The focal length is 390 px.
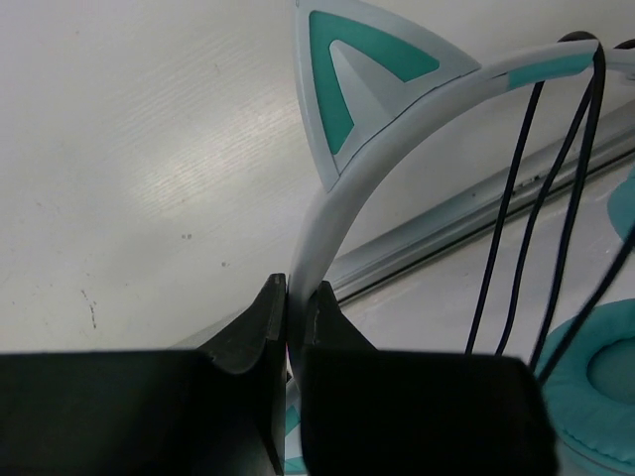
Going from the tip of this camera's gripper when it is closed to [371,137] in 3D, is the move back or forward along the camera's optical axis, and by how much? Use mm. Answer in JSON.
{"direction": "back", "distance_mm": 39}

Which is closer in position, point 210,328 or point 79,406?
point 79,406

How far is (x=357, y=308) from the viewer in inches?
13.98

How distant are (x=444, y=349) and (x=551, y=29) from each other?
0.28 metres

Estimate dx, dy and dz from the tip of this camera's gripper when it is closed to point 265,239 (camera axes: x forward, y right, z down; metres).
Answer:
(0.194, -0.040, -0.019)

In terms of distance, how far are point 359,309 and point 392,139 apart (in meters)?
0.26

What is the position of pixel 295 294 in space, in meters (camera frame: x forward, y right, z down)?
(0.126, -0.007, 0.017)

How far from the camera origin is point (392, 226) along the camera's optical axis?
0.34 m

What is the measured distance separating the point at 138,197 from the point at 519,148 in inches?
12.70

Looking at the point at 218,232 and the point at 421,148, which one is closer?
the point at 421,148

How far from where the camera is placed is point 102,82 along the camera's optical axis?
0.31 metres

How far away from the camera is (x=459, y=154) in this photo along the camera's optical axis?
12.56 inches

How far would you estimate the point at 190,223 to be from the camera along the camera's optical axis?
341 mm

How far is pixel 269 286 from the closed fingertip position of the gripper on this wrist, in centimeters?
2.4

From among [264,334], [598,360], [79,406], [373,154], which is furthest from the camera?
[598,360]

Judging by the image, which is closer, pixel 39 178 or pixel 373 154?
pixel 373 154

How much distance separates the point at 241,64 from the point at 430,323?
0.27m

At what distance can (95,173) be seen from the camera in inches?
12.97

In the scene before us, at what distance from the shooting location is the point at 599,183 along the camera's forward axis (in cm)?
31.7

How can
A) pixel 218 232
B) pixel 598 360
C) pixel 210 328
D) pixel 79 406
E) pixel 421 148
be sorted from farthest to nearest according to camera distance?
1. pixel 210 328
2. pixel 218 232
3. pixel 421 148
4. pixel 598 360
5. pixel 79 406

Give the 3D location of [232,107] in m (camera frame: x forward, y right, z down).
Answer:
(0.312, -0.068, -0.108)

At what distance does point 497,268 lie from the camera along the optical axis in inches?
13.36

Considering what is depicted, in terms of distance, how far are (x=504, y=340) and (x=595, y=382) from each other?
0.697ft

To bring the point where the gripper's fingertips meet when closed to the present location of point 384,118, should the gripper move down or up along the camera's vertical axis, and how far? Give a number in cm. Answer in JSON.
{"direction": "up", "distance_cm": 5.1}

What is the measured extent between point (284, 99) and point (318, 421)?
1.009 feet

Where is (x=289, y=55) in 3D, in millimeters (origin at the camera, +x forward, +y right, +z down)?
(300, -22, -145)

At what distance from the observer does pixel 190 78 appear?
0.31 m
